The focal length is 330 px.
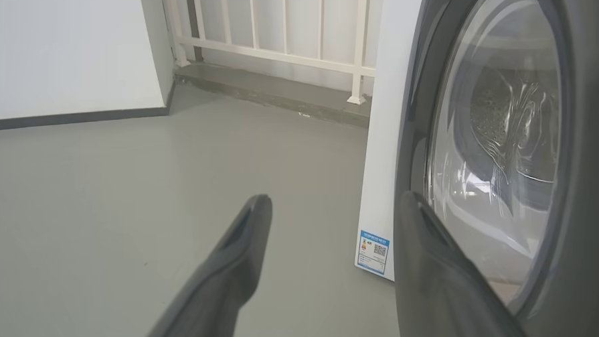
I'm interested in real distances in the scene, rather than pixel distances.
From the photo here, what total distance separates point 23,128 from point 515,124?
189.9cm

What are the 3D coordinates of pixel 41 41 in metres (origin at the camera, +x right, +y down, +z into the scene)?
(-1.054, -0.519, 1.425)

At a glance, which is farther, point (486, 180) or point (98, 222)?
point (98, 222)

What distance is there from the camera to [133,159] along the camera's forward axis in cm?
129.8

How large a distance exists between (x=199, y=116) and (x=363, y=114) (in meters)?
0.803

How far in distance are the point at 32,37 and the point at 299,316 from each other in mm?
1551

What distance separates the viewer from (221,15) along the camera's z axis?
190.9 cm

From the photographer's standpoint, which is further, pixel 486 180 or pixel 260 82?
pixel 260 82

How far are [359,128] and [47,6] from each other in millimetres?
1365

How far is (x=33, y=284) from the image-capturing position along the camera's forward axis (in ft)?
2.588

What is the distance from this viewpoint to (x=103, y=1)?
1.403m

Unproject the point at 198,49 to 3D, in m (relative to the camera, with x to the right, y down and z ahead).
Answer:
(-0.624, -0.738, 2.110)

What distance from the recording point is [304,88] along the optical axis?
1.786 meters

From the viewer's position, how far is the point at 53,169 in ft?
4.051

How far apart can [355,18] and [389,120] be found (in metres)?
1.174

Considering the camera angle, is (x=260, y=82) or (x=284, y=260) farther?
(x=260, y=82)

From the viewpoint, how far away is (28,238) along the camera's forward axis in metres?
0.926

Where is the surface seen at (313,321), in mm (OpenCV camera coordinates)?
(29, 322, 680)

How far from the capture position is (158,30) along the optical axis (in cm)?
170.5

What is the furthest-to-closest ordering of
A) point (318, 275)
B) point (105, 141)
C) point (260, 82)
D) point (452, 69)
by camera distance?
point (260, 82), point (105, 141), point (318, 275), point (452, 69)

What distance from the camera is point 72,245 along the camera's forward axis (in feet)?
2.951

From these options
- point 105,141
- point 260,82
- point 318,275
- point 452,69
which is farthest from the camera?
point 260,82

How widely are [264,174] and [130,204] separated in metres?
0.422
